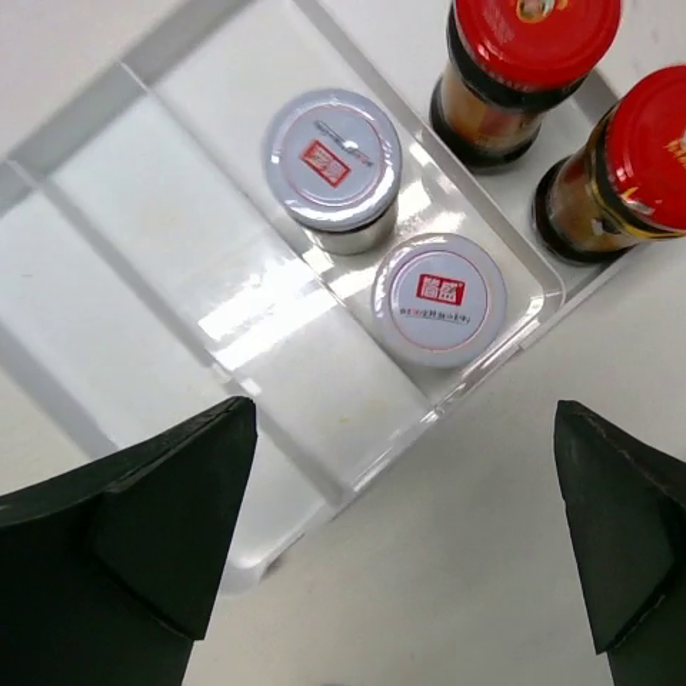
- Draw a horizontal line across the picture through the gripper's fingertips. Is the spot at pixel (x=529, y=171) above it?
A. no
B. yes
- B
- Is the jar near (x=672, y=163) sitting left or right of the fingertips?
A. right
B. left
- A
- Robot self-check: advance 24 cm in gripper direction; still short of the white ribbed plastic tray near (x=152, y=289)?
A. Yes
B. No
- B
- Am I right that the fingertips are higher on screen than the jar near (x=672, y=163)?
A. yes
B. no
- B
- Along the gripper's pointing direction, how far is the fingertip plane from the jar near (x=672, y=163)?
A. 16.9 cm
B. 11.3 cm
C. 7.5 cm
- B
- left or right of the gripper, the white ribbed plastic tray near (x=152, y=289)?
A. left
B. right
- A
